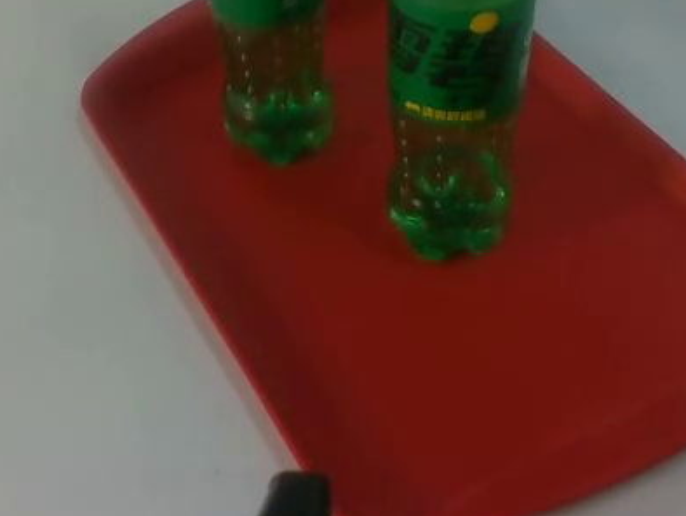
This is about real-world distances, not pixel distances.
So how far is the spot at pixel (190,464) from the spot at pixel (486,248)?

18.3 cm

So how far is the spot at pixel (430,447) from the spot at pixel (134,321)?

15.8 cm

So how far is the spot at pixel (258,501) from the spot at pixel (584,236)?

21.7 cm

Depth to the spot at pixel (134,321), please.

51.9 cm

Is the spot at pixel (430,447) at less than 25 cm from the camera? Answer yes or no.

No

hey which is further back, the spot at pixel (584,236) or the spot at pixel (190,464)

The spot at pixel (584,236)

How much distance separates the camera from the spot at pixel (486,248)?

53.8 cm

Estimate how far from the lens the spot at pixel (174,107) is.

62.4 cm

